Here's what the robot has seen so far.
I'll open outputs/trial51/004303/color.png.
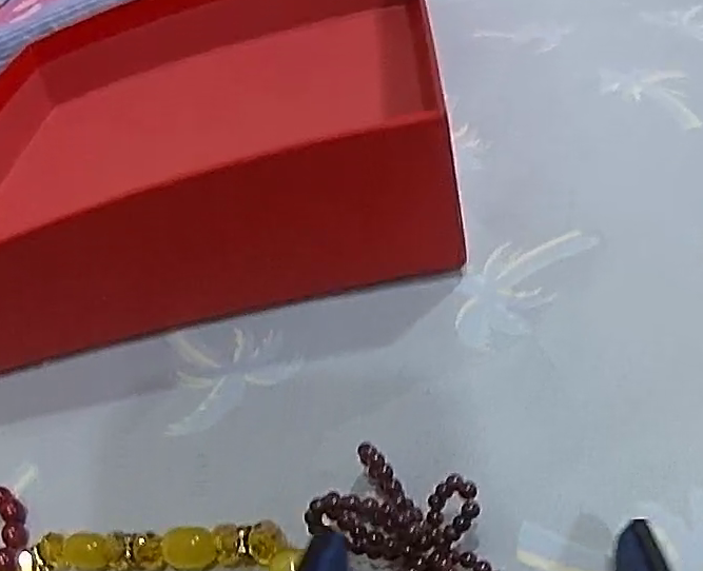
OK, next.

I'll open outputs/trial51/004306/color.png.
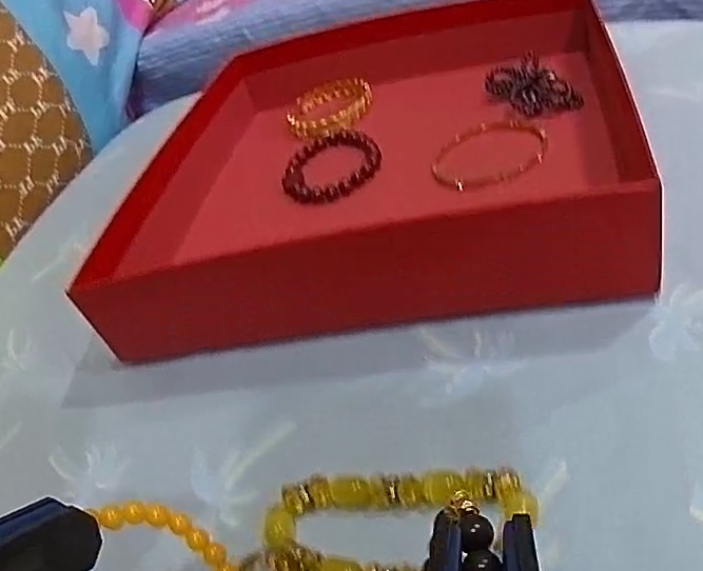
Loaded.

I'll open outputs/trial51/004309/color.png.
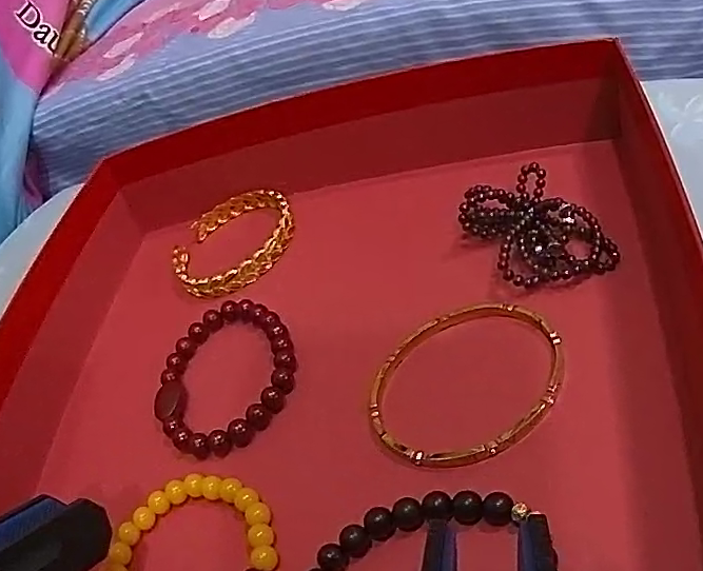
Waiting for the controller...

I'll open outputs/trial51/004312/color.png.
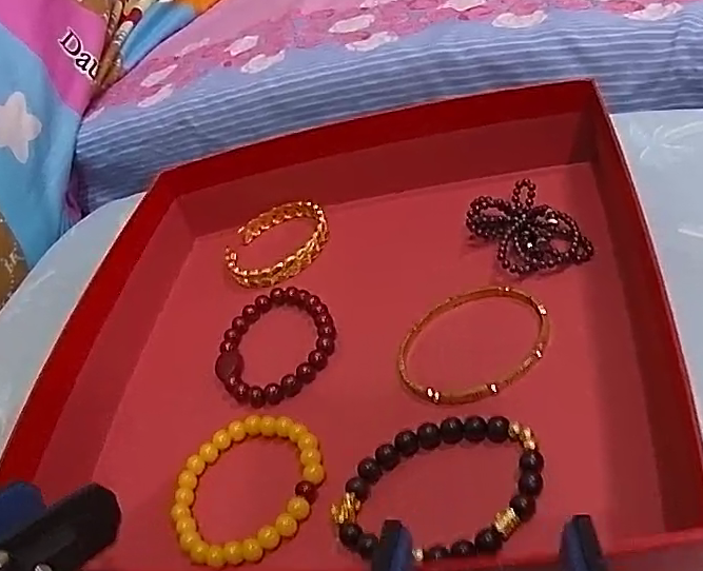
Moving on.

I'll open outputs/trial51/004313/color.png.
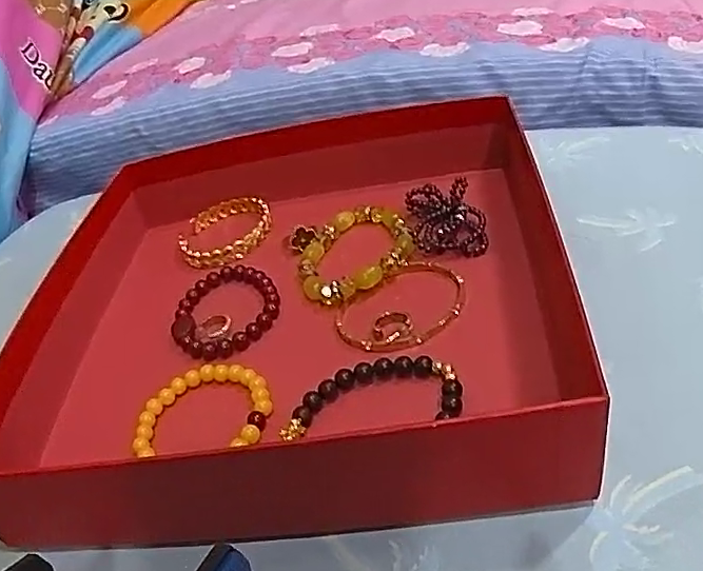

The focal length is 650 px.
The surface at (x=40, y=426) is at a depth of 27.7 cm.
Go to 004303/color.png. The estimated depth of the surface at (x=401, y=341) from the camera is 17.1 cm.
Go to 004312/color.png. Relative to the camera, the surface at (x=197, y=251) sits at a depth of 37.4 cm.
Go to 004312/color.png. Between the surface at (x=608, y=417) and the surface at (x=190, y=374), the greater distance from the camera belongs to the surface at (x=190, y=374).
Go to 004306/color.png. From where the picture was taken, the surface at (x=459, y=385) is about 22.3 cm away.
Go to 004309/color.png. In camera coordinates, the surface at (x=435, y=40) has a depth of 34.7 cm.
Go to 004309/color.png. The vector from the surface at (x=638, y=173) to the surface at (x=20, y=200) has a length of 45.1 cm.
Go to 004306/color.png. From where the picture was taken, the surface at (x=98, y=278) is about 28.7 cm away.
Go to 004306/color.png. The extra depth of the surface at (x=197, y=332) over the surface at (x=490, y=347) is 4.1 cm.
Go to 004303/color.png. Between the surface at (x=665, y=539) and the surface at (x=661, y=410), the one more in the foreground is the surface at (x=665, y=539).
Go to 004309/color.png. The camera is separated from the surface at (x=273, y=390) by 21.1 cm.
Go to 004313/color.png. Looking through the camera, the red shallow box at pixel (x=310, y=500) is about 19.5 cm away.
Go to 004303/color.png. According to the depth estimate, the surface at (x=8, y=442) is 18.5 cm from the camera.
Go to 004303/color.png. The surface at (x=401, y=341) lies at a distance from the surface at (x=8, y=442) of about 13.0 cm.
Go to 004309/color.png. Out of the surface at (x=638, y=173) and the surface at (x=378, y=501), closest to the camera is the surface at (x=378, y=501).
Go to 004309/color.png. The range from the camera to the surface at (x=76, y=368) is 26.5 cm.
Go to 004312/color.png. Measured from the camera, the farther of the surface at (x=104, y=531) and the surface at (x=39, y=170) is the surface at (x=39, y=170).
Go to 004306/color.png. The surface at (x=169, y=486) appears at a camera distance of 23.6 cm.
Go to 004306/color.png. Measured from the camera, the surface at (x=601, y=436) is 18.8 cm away.
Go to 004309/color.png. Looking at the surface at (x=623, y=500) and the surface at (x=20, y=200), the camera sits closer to the surface at (x=623, y=500).
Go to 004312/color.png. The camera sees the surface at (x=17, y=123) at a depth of 47.8 cm.
